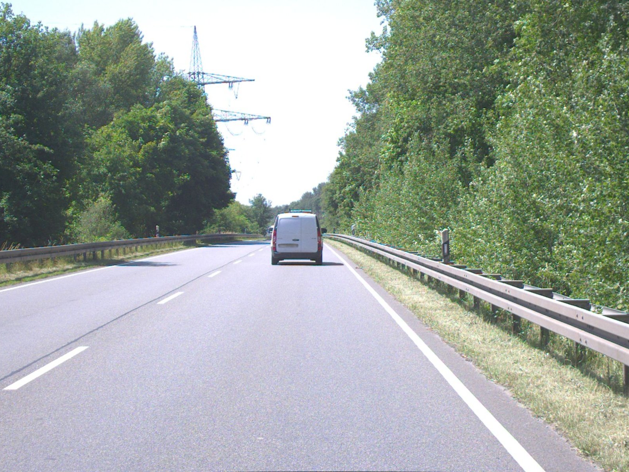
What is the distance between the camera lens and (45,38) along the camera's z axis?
47.0 m

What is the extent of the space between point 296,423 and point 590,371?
139 inches

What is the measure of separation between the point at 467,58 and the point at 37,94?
1510cm

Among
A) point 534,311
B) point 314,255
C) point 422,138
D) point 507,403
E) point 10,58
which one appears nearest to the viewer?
point 507,403

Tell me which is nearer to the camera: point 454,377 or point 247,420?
point 247,420

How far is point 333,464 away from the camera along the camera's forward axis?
27.6 feet

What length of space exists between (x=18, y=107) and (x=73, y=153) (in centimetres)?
262

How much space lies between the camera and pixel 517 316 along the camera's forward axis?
664 inches

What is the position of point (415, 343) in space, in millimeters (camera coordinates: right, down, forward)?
(1231, 1299, 16428)

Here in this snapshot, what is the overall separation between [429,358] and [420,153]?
37.3 metres

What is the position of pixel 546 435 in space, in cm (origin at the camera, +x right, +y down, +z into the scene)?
(163, 140, 949)

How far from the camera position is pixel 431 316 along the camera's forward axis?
20323 millimetres

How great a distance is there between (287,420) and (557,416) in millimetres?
2036

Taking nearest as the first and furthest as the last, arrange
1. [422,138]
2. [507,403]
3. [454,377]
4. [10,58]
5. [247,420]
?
[247,420]
[507,403]
[454,377]
[10,58]
[422,138]

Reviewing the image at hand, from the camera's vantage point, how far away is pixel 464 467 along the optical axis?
8.28m

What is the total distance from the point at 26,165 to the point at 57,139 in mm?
2747

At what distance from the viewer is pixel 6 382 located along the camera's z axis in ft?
40.5

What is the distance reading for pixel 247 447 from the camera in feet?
29.1

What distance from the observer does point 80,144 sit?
47.3 m

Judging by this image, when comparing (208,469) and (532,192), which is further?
(532,192)

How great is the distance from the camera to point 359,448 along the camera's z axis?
8958 mm

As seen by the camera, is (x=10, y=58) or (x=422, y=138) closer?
(x=10, y=58)

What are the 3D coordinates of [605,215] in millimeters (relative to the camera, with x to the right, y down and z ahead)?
(3546, -251, 16401)
